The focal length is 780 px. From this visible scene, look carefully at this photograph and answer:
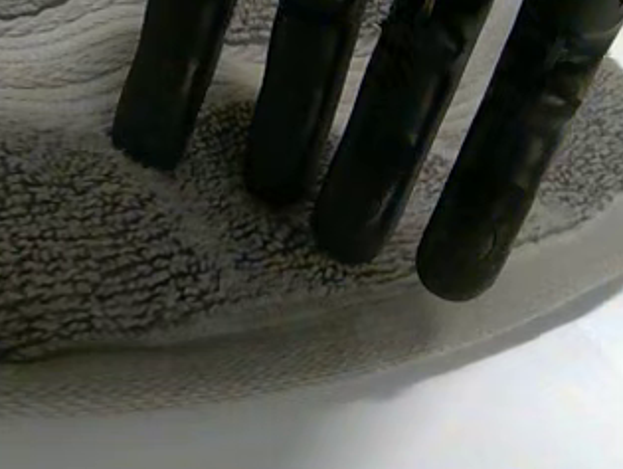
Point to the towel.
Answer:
[66, 230]

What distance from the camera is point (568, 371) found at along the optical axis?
17.4cm

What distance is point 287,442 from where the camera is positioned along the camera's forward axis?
12.5cm

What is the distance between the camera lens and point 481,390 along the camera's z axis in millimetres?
156

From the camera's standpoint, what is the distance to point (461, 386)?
153mm

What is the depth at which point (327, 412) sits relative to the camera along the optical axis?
13.2cm

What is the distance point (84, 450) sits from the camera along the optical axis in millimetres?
109

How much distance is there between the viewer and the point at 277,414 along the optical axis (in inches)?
5.02
